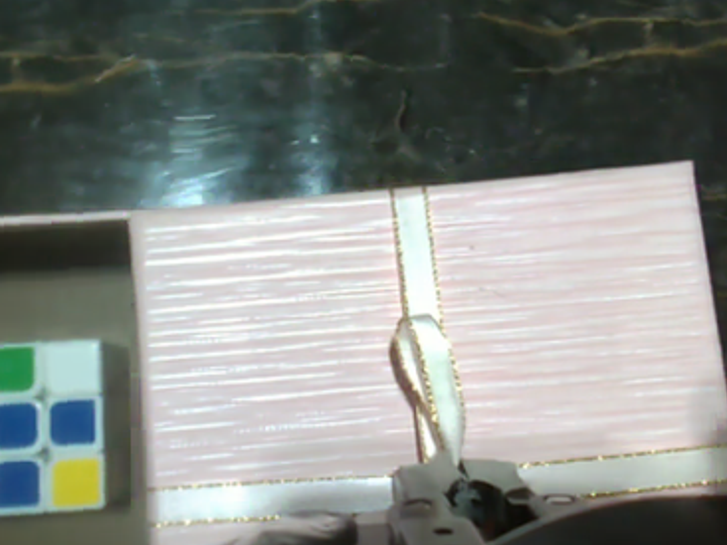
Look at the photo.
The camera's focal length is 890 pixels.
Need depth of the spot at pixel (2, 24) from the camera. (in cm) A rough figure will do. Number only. 36
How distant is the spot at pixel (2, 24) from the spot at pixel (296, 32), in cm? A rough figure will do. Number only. 12
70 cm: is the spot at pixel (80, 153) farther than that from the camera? no
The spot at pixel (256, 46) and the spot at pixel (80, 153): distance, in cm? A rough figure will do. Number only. 9
